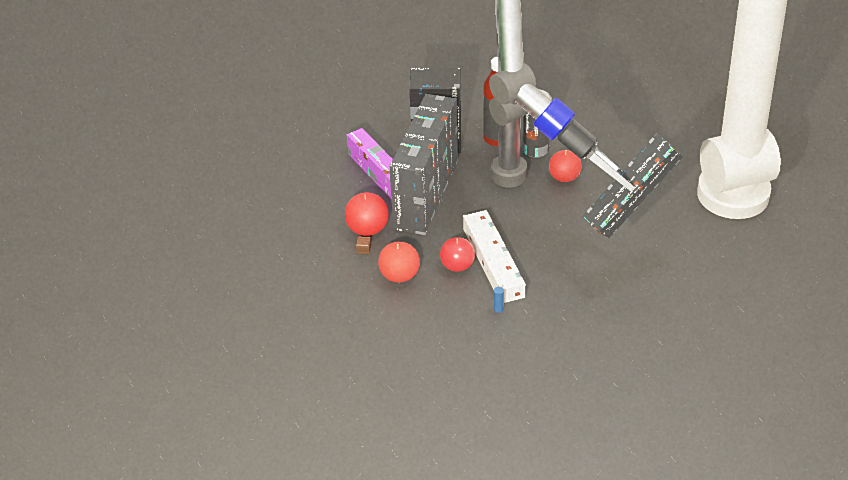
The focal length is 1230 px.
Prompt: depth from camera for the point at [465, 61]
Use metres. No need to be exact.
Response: 2.7 m

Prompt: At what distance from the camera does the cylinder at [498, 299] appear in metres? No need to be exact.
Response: 2.1 m

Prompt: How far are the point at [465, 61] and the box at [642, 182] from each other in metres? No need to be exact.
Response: 0.8 m

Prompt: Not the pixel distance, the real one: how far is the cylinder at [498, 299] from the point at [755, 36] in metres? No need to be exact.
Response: 0.6 m

